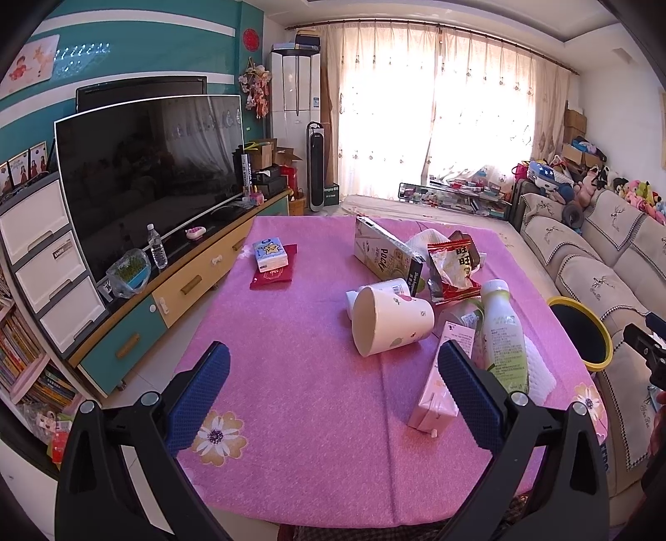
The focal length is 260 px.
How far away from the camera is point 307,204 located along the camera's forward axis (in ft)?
8.515

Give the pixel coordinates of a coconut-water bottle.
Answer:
(504, 333)

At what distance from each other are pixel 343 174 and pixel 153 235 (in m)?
2.350

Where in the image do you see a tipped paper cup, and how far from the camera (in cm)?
[391, 321], 29.2 cm

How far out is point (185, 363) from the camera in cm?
28.5

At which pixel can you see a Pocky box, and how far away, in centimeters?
(387,250), 42.2 centimeters

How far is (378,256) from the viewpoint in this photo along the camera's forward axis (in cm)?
44.9

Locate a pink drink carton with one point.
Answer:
[441, 383]

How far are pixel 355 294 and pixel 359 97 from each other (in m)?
2.854

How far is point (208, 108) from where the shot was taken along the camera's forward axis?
135.8cm

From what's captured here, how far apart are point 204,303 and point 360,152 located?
2.334 metres

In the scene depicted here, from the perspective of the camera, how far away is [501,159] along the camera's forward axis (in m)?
2.233

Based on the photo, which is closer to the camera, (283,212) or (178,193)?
(178,193)

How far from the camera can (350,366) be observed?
301 mm

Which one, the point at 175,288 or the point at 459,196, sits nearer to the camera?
the point at 175,288

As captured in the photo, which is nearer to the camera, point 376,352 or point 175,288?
point 376,352

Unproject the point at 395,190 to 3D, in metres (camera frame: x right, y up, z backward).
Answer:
(0.752, 0.968, -2.791)

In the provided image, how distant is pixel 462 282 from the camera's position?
348 mm

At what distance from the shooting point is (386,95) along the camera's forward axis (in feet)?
7.464

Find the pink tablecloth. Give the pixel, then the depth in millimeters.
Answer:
(300,375), 291 millimeters

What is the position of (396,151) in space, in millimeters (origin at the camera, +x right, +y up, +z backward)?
(754, 1397, -2612)

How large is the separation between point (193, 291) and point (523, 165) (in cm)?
325.5

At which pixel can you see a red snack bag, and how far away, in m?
(452, 266), 0.360 m
